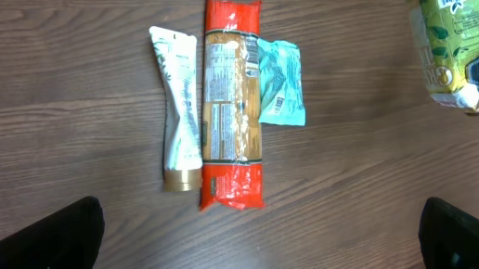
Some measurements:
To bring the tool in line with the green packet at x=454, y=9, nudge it right.
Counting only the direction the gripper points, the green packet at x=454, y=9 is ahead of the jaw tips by 18.6 centimetres.
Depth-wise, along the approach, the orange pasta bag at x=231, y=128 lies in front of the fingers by 28.1 centimetres.
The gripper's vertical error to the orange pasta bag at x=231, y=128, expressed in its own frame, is 13.1 centimetres down.
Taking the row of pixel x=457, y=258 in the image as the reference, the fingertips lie above it.
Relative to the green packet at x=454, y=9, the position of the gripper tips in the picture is lower.
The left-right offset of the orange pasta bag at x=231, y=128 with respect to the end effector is 3.3 centimetres to the left.
